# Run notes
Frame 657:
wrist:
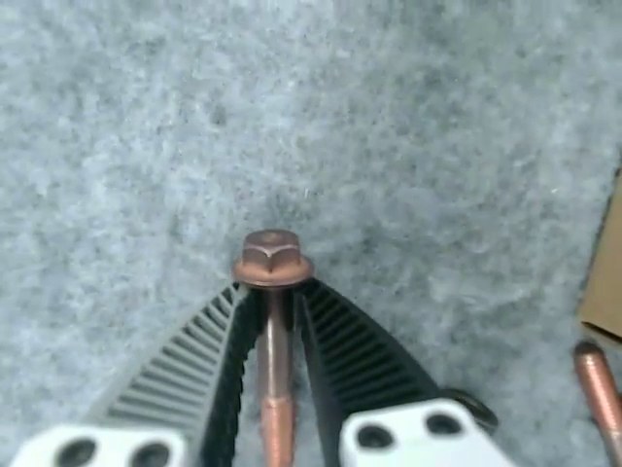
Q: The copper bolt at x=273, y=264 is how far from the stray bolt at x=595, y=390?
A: 4 in
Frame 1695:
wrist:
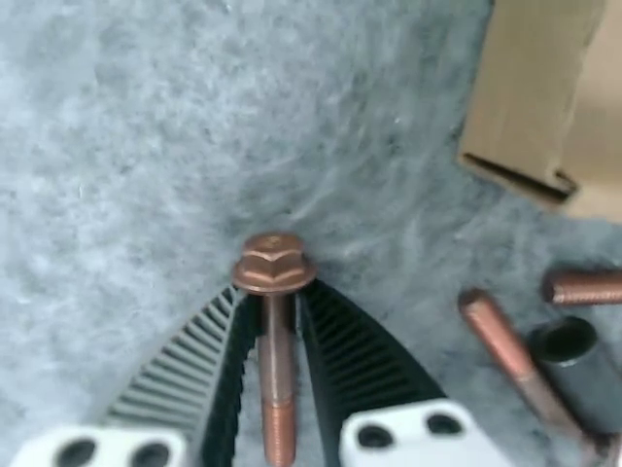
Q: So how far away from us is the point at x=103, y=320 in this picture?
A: 5 in
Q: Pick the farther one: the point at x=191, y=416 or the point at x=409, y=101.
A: The point at x=409, y=101
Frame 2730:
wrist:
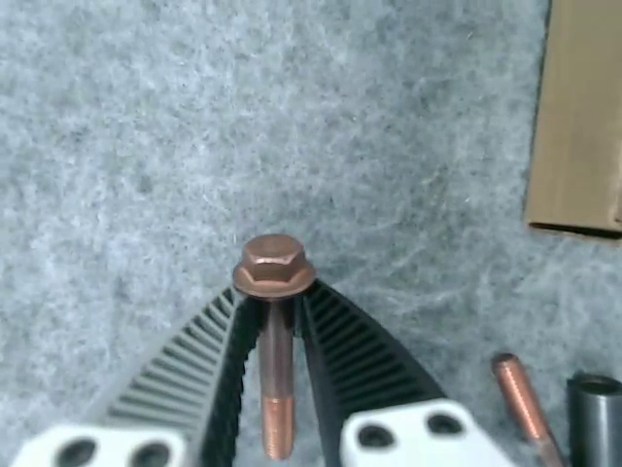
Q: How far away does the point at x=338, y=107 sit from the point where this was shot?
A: 5 in
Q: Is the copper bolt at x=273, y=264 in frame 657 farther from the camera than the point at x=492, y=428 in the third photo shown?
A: No
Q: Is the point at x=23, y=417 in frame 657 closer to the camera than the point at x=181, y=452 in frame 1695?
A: No
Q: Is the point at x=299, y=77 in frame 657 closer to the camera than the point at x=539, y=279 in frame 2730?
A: Yes
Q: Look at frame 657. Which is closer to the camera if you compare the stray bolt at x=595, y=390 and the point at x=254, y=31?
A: The point at x=254, y=31
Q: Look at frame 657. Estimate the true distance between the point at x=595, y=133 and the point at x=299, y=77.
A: 4 in
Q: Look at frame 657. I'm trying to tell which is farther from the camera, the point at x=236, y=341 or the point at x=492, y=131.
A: The point at x=492, y=131
